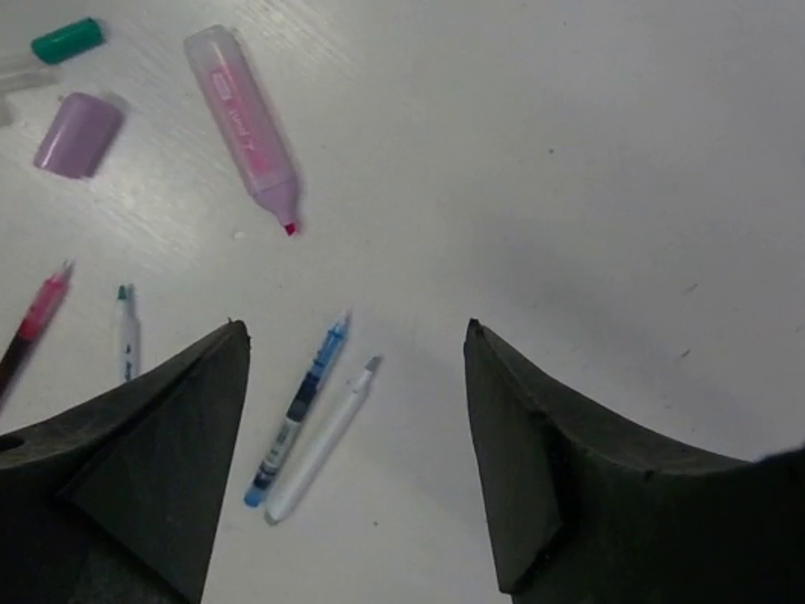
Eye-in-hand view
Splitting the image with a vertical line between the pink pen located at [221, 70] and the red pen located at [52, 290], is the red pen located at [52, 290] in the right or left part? left
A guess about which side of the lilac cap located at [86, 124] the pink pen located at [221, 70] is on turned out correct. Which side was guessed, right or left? right
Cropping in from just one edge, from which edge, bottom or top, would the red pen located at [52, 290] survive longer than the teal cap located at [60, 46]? top
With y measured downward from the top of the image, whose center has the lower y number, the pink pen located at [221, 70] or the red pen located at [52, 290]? the pink pen
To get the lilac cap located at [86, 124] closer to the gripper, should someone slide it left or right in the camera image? right
